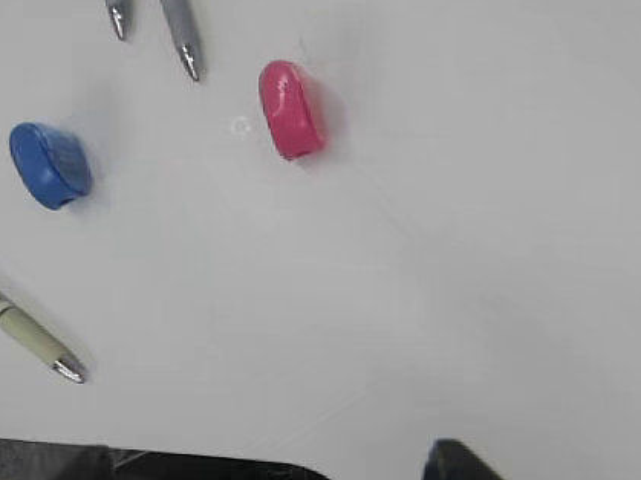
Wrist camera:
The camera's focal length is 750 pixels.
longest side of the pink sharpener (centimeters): 4
